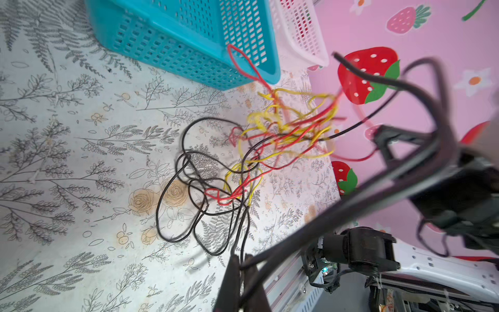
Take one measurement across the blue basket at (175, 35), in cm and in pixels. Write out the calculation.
Actual span ≈ 23.7 cm
Opposite edges: (102, 45), (275, 45)
Span in the image = 275 - 102 = 173 px
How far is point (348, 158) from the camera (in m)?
0.673
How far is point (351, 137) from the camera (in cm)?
65.8
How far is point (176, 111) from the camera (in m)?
0.261
